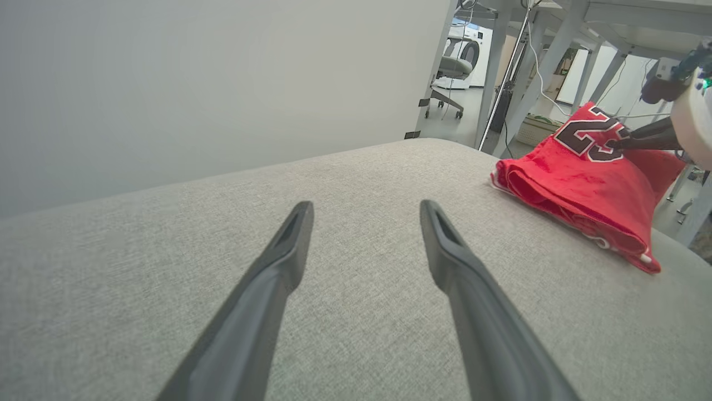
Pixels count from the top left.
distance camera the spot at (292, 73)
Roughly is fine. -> roughly 494 millimetres
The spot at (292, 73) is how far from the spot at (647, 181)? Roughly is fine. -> roughly 525 millimetres
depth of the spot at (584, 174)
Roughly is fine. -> roughly 307 millimetres
